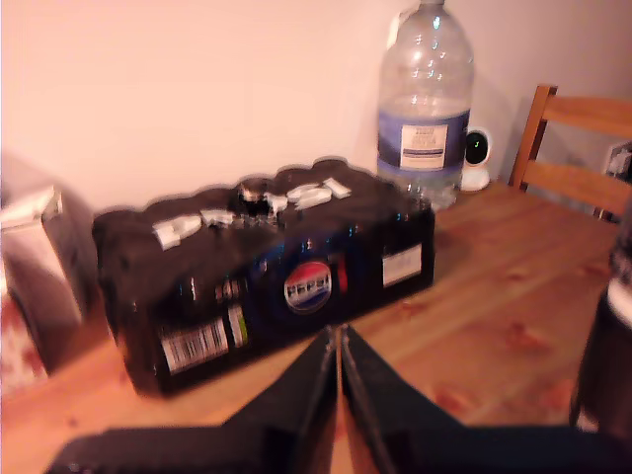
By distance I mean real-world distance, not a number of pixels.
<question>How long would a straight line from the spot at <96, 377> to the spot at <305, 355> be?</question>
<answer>About 46.6 cm apart.</answer>
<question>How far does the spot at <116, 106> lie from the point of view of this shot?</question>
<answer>That's 57.4 cm.</answer>
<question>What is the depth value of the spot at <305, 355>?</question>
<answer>Depth: 11.0 cm.</answer>
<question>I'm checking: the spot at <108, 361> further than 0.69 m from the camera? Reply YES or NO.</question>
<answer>NO</answer>
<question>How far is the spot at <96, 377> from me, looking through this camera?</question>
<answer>It's roughly 49.0 cm from the lens.</answer>
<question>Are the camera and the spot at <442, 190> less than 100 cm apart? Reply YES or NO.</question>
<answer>YES</answer>
